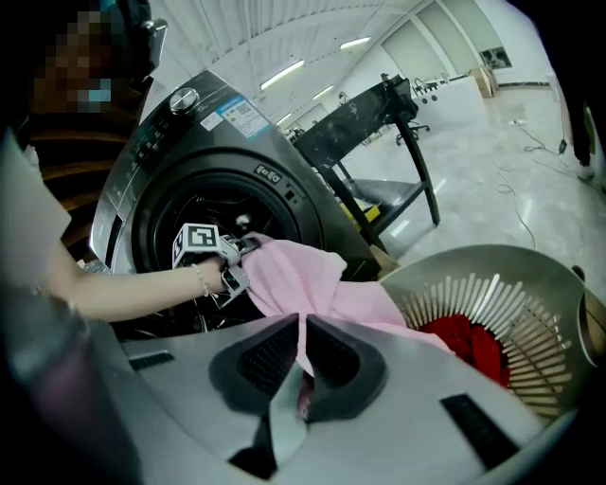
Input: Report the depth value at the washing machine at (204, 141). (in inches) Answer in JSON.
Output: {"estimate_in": 8.5}
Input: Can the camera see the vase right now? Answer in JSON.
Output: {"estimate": false}
